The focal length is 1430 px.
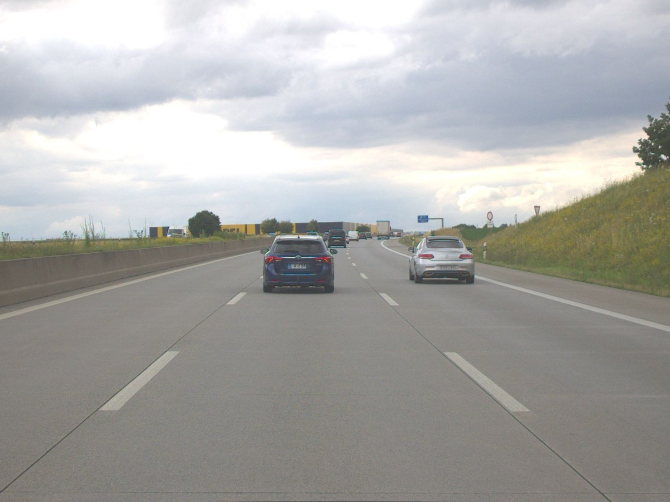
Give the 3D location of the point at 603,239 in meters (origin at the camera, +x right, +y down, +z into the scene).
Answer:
(13.05, -0.53, 69.76)

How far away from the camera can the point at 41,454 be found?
32.1 ft

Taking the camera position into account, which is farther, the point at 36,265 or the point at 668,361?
the point at 36,265

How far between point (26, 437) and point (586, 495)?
4301 mm

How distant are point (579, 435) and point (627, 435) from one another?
35cm

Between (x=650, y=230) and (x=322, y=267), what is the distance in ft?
100

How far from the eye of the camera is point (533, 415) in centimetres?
1212

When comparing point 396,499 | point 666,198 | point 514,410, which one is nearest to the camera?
point 396,499

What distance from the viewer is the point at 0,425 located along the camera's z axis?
11190mm

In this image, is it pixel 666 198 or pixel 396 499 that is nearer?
pixel 396 499

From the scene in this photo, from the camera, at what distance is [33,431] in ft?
36.1

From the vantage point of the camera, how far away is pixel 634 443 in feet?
34.4

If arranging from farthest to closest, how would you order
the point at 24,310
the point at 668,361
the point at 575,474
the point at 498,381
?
the point at 24,310, the point at 668,361, the point at 498,381, the point at 575,474

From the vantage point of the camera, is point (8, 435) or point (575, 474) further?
point (8, 435)

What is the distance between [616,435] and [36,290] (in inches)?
847

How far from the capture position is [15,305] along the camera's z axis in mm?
28382

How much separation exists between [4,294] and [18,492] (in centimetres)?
1988

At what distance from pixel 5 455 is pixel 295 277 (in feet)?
77.8

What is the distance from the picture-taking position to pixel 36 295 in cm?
3059

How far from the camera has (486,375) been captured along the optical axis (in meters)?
15.3

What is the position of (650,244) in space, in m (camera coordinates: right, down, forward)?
(12.92, -0.27, 58.77)

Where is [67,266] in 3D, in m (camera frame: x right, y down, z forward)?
(-6.49, 0.37, 34.80)

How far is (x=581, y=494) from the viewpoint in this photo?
332 inches
